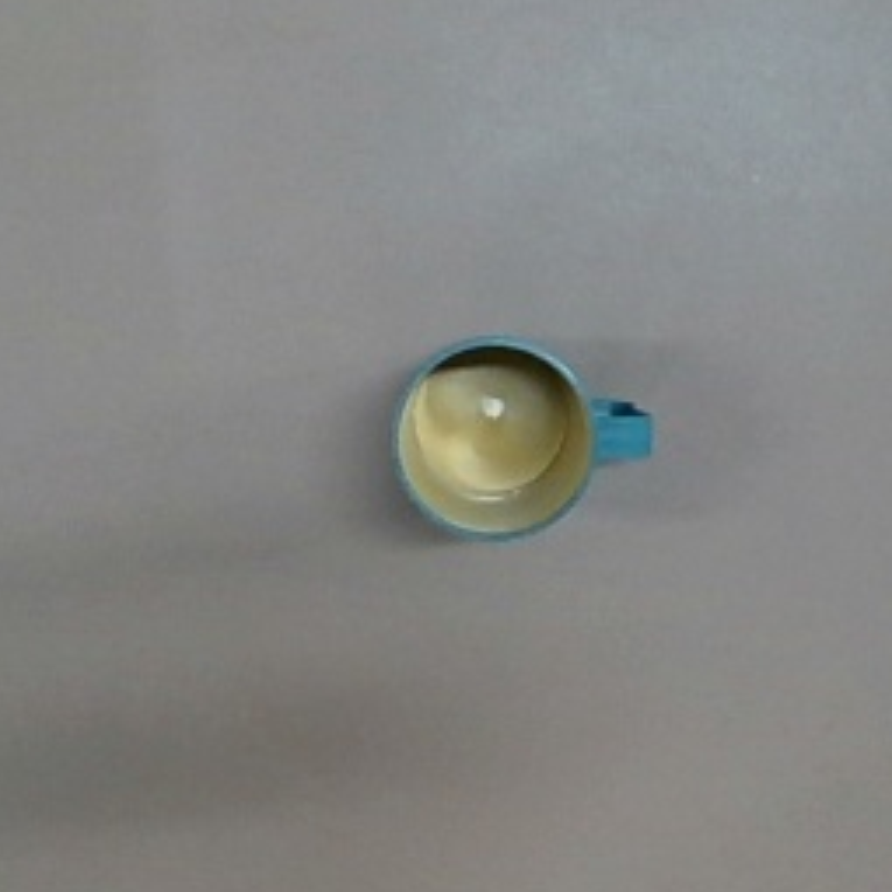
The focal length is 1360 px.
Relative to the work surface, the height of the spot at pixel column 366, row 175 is 0 millimeters.
